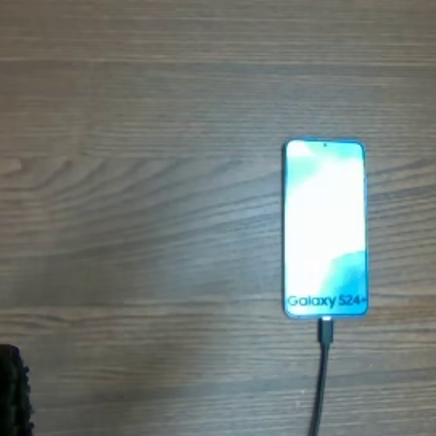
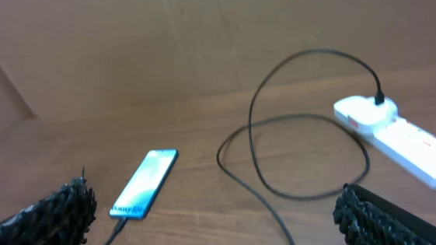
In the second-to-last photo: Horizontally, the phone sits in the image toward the right.
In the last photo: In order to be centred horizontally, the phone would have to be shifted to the right.
